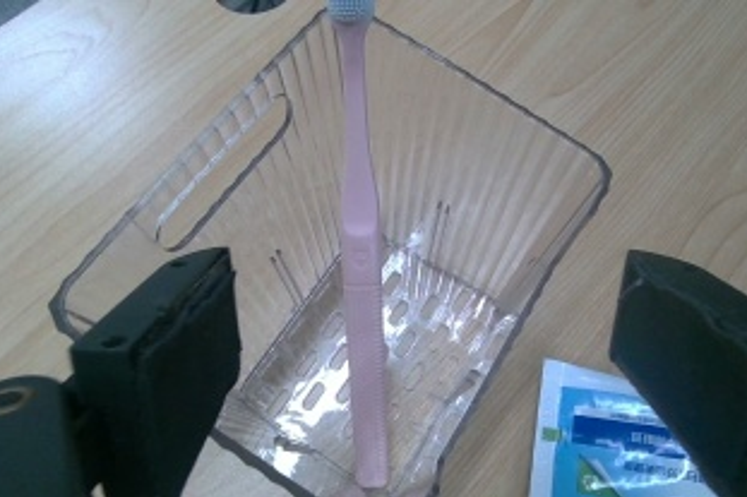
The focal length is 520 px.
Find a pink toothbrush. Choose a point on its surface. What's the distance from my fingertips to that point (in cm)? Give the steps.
Where the fingertips would meet: at (440, 297), depth ~ 11.2 cm
Pink toothbrush: at (363, 298), depth ~ 16.6 cm
Forward = object depth - fingertip depth = 16.6 - 11.2 = 5.4 cm
Right of the fingertips ~ -1.9 cm
Down from the fingertips ~ 0.1 cm
Straight-line distance = sqrt(forward**2 + right**2 + down**2) = sqrt(5.4**2 + (-1.9)**2 + 0.1**2) = 5.7 cm
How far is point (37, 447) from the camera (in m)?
0.062
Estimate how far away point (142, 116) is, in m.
0.270
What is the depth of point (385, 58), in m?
0.149
